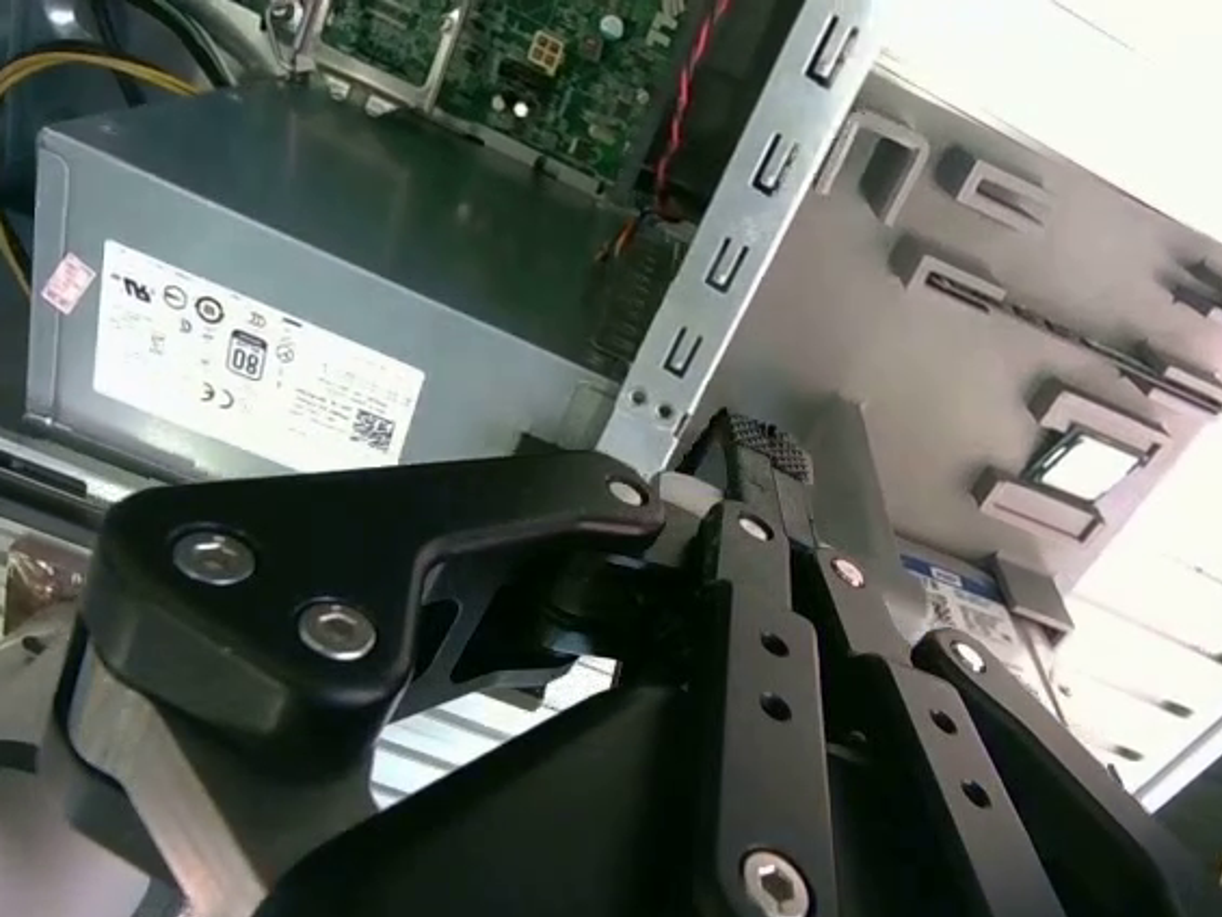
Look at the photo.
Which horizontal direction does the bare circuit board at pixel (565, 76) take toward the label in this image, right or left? left
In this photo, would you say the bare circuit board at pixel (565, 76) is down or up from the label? up
